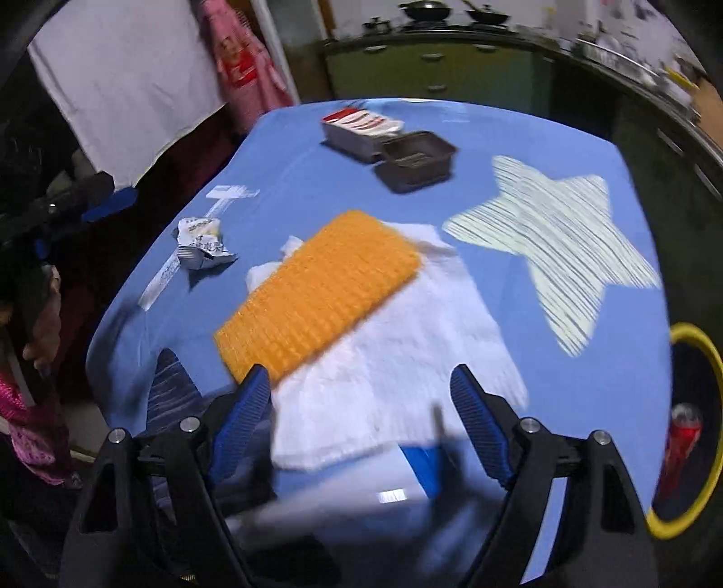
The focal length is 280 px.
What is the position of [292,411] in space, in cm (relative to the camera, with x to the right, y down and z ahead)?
(-3.8, 6.6, 14.9)

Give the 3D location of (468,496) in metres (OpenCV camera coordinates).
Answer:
(0.059, 0.106, 0.111)

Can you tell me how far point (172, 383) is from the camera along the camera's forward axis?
0.186 m

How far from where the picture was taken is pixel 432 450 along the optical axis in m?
0.127

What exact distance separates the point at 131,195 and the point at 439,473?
1.015 feet

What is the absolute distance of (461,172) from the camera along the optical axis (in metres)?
0.253

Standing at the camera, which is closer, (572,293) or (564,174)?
(572,293)

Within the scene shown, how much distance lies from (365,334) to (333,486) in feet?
0.311

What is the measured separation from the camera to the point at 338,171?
29.6 centimetres

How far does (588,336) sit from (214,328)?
28.3 cm

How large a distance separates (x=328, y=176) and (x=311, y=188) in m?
0.027

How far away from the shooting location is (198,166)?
1061 mm

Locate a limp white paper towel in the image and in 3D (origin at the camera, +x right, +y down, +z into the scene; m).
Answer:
[398,362], at (0.024, 0.039, 0.162)

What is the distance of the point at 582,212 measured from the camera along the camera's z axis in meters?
0.194

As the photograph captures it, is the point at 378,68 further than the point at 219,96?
Yes

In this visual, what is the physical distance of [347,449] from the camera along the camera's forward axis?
0.440 ft

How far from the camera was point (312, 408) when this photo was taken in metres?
0.150

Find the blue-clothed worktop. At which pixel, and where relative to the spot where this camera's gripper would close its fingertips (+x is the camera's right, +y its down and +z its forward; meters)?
(316, 190), offset (-0.047, -0.151, 0.153)

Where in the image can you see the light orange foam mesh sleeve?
(316, 294)

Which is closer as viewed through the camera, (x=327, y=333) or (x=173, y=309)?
(x=327, y=333)
